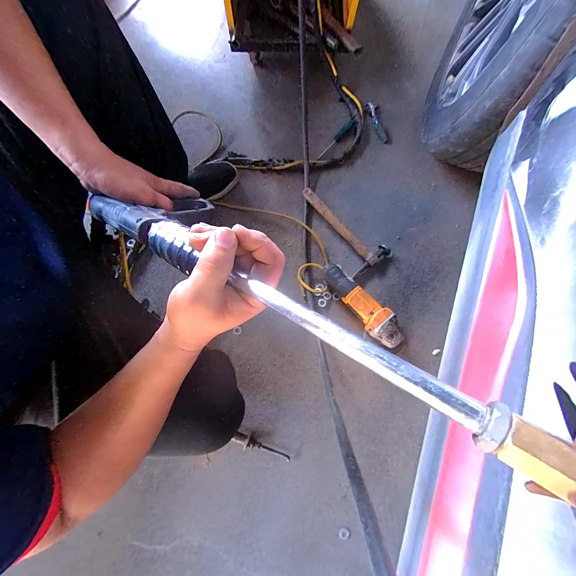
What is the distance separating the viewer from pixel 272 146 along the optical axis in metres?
0.798

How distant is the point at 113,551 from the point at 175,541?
15.0 centimetres

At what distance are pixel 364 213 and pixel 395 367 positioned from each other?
0.699m

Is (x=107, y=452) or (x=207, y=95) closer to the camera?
(x=107, y=452)

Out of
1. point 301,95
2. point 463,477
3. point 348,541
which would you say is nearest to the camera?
point 463,477

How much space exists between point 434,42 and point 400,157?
452mm

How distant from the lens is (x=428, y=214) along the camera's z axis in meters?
0.750

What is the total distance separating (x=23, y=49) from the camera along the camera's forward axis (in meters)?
0.258

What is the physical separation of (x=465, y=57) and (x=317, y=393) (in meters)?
0.993

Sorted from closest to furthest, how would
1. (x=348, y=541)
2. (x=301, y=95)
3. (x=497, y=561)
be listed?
(x=497, y=561) → (x=348, y=541) → (x=301, y=95)

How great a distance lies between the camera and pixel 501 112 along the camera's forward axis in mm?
433

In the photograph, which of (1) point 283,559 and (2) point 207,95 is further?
(2) point 207,95

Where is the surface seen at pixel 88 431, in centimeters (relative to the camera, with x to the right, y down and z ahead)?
(-19.3, 13.9, 23.4)

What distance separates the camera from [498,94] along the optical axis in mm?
425

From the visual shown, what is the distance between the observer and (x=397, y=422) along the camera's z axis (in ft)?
2.056

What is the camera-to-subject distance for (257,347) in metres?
0.670

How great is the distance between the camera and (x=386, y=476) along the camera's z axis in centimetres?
58.8

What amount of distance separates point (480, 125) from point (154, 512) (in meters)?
1.116

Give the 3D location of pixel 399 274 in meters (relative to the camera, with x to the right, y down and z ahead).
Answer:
(0.331, -0.040, 0.719)

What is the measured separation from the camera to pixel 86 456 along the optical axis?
0.753ft

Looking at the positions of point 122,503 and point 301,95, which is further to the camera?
point 301,95

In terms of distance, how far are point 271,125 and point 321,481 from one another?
1.079m

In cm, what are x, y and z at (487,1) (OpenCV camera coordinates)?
(53.8, -77.2, 65.0)
